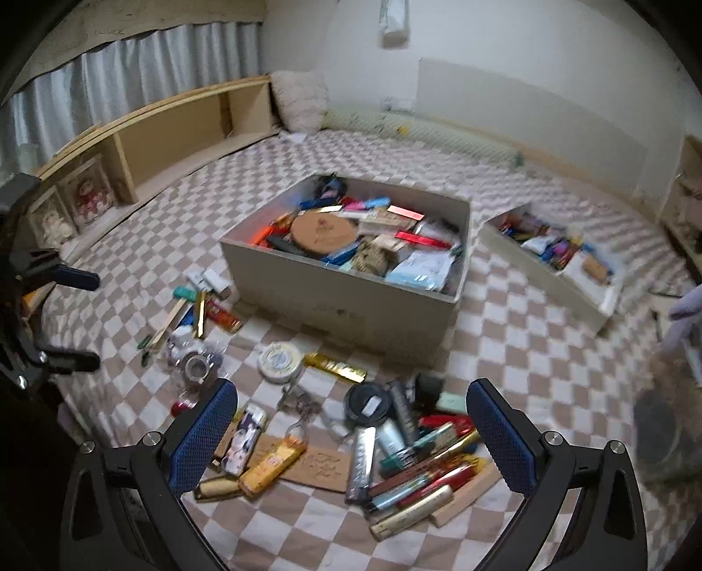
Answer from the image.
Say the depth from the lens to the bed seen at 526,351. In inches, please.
13 inches.
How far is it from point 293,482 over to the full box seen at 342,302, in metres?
0.21 metres.
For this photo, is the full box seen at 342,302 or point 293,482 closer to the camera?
Point 293,482.
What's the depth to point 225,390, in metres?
0.10 metres.
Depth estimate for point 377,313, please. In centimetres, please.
30 centimetres.
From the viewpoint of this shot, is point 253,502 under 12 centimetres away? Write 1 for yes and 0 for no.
0
